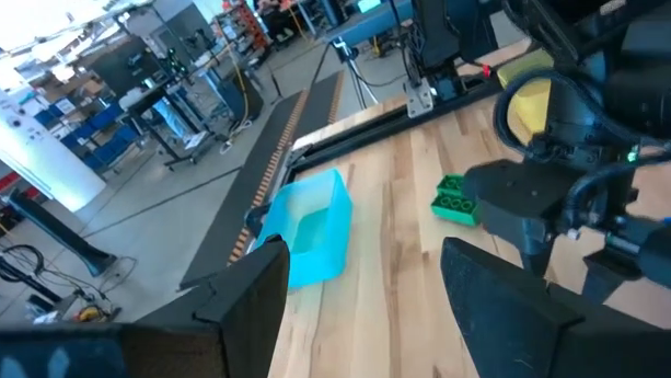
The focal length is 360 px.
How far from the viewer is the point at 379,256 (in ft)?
1.581

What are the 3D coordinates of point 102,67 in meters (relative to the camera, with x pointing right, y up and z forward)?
(-2.309, 1.202, 3.471)

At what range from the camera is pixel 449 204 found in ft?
1.499

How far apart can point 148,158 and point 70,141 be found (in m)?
0.940

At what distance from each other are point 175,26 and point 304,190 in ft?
14.878

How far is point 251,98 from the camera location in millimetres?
4111

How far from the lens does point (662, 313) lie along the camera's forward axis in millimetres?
281

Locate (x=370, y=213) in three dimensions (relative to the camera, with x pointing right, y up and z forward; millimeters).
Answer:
(55, -38, 562)

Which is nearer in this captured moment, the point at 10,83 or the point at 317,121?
the point at 317,121

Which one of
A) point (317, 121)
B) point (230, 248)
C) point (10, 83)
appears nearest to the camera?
point (230, 248)

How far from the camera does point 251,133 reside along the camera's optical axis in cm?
386.9

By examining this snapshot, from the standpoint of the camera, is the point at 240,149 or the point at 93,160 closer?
the point at 240,149

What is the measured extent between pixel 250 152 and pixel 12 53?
3.346 metres

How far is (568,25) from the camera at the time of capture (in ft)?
0.652

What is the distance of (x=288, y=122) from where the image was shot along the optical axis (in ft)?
11.459

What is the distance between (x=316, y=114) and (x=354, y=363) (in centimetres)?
300.3

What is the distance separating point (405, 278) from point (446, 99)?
38.8cm

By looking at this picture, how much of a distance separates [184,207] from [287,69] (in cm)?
255.5

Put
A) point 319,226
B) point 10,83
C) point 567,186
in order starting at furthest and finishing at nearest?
point 10,83 → point 319,226 → point 567,186

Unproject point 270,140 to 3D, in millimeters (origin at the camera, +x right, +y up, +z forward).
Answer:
(-617, 459, 3384)

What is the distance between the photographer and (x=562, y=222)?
0.217 meters

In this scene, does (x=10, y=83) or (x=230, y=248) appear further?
(x=10, y=83)

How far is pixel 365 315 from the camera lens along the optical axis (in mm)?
422
